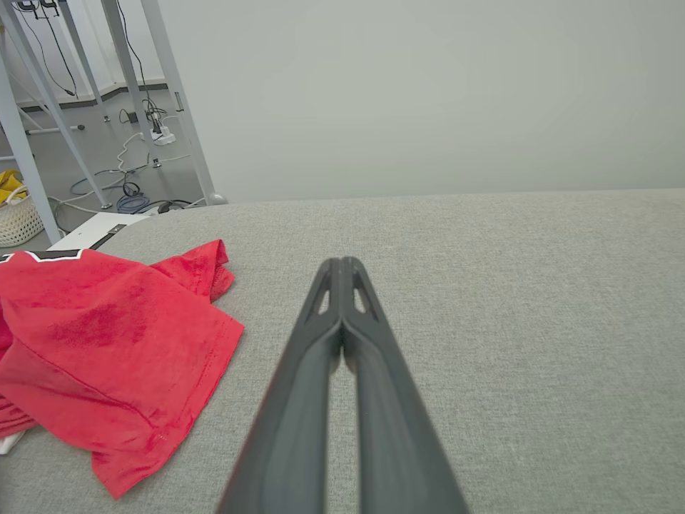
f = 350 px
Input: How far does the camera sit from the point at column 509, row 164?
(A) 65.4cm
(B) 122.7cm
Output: A
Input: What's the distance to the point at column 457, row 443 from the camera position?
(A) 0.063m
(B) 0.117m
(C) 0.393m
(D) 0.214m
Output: D
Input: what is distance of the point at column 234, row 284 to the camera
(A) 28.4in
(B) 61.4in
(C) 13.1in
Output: C
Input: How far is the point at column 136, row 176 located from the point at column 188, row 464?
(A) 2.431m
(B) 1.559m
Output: B
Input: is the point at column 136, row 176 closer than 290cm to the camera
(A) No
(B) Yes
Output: B
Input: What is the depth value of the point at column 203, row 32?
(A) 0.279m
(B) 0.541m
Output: B
